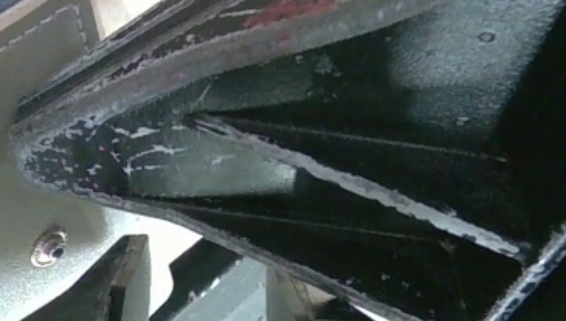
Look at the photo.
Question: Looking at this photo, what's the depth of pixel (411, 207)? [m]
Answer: 0.091 meters

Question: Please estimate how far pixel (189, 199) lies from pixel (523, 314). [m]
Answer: 0.052 meters

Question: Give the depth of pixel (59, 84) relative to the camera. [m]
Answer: 0.104 meters

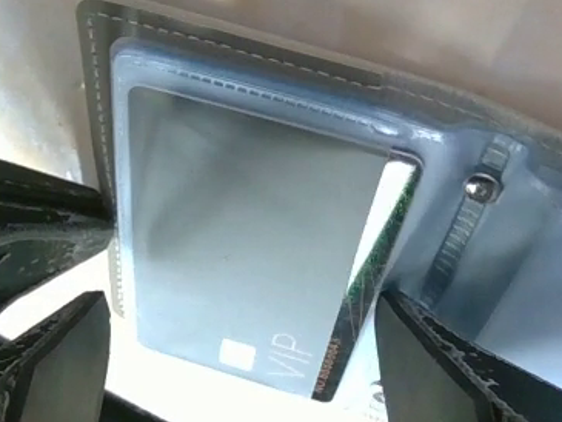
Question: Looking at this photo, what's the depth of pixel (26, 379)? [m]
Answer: 0.092 meters

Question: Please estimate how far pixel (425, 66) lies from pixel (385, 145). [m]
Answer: 0.015 meters

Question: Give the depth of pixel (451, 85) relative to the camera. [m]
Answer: 0.114 meters

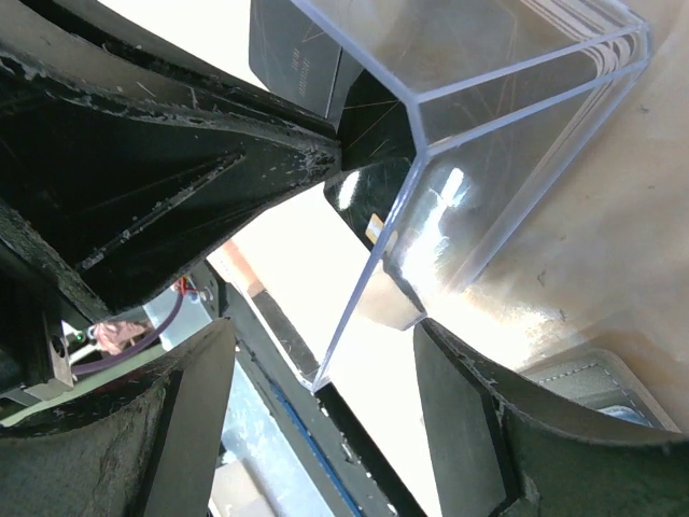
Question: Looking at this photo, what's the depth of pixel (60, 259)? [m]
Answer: 0.095 meters

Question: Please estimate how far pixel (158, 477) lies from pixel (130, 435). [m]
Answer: 0.016 meters

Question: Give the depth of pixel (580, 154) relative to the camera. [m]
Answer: 0.105 meters

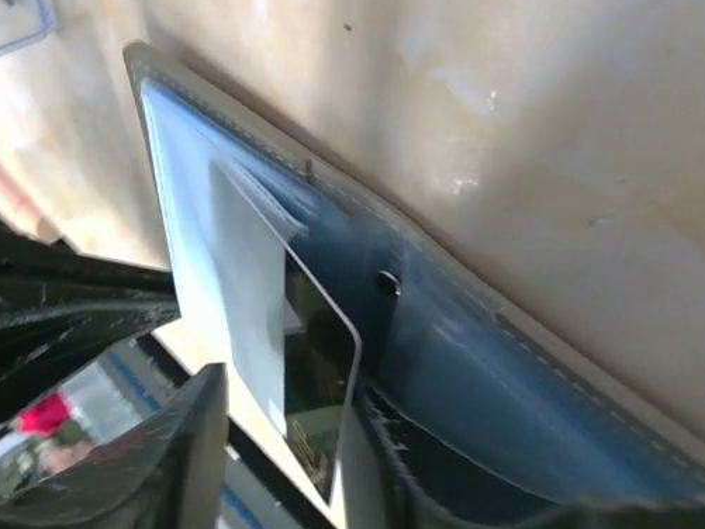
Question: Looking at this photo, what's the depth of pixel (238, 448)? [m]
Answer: 0.290 meters

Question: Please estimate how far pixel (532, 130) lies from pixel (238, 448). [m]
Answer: 0.248 meters

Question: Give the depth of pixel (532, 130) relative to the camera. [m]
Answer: 0.081 meters

